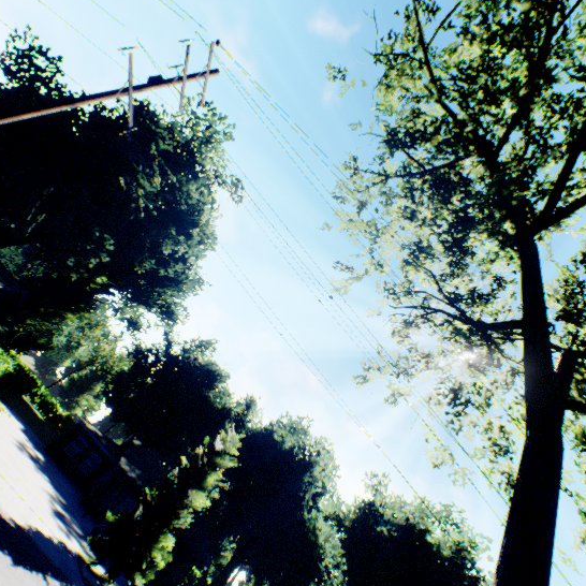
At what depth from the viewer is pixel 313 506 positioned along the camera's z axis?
39.8 m

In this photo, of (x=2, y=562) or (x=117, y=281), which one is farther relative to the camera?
(x=117, y=281)

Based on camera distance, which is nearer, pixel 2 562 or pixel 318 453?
pixel 2 562

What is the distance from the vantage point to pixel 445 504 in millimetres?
62565

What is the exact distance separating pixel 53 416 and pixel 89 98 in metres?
56.7

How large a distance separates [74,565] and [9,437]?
1168 cm

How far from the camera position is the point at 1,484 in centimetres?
1438

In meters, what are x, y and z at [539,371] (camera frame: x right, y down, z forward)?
(4.44, 1.42, 6.12)

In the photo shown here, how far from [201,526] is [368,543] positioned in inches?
1567

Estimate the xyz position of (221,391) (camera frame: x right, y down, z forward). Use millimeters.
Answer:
(-11839, 16306, 57036)

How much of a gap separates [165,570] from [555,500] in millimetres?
32734

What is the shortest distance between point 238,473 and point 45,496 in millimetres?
23301

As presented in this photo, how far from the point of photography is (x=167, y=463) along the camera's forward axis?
196 feet

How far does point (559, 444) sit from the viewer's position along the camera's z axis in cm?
535

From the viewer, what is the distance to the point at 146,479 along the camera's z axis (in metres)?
29.0

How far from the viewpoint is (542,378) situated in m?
6.03

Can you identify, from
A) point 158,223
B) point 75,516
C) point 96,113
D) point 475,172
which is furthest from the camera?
point 158,223

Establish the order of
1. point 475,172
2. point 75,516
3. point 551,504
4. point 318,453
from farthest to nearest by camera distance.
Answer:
point 318,453, point 75,516, point 475,172, point 551,504

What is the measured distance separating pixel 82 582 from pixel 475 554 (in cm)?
7497

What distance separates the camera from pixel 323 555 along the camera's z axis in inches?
1268

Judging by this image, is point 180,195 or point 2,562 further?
point 180,195

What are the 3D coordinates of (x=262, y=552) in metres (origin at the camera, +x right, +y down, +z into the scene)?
(-3.36, 28.49, 37.53)

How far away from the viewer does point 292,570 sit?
113ft
